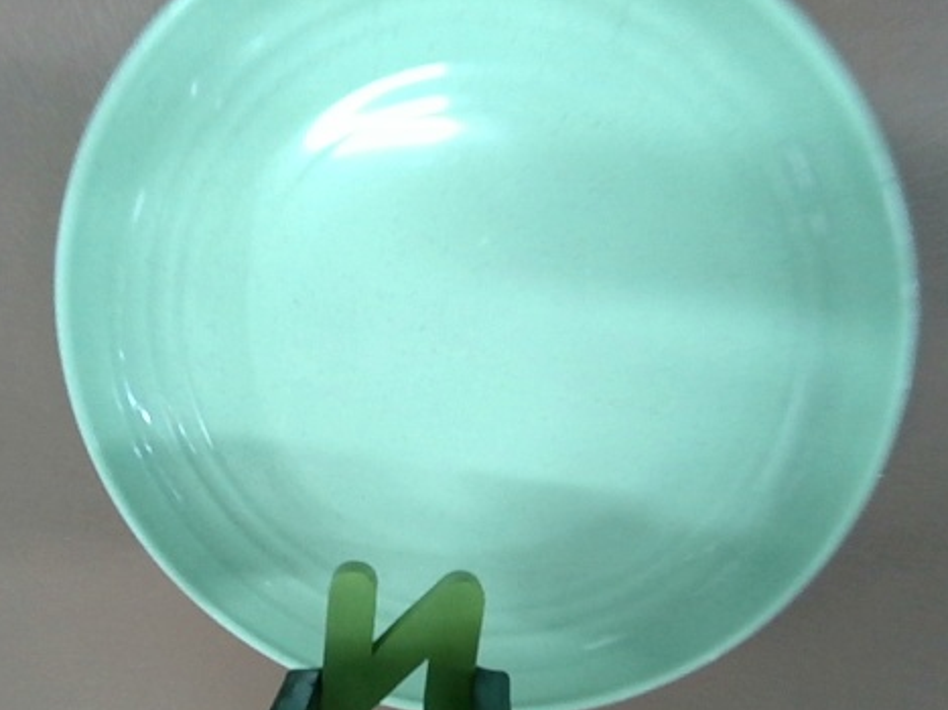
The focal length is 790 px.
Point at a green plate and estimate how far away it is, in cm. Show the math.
Location: (94, 358)
Edge pixels: (57, 334), (914, 334)
Apparent size = 914 − 57 = 857 px
Real size ≈ 19.8 cm
Depth = focal length × real size / apparent size = 790 × 19.8 / 857 = 18.3 cm
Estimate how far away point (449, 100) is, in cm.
18.4
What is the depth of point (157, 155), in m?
0.187
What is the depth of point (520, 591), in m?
0.227
